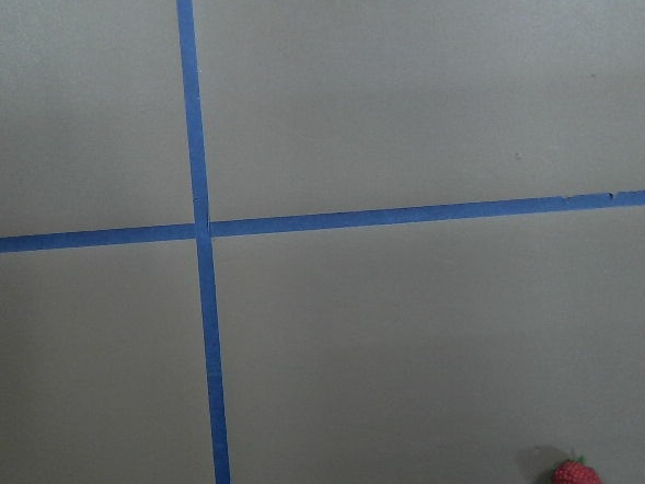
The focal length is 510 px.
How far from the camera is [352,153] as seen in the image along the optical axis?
1.074ft

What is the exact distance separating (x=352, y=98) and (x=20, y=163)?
0.216 metres

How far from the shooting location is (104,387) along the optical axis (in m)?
0.327

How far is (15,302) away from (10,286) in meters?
0.011

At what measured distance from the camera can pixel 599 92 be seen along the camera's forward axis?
1.080ft

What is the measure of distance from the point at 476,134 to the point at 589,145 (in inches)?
2.90

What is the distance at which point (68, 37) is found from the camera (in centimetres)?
32.6

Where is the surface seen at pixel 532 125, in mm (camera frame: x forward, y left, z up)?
(329, -135, 75)

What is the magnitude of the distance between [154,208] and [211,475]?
177 millimetres

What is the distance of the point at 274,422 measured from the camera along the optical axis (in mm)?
328

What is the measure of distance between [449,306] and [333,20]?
0.648ft

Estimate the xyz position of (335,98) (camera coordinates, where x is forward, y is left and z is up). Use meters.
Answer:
(0.327, -0.008, 0.092)

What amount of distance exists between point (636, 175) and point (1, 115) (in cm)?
41.0

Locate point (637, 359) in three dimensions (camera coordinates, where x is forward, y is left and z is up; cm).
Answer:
(33.0, -20.6, -7.7)

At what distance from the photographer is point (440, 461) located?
329 millimetres

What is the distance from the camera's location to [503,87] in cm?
32.8

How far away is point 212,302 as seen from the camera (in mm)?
327

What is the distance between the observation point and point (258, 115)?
327mm
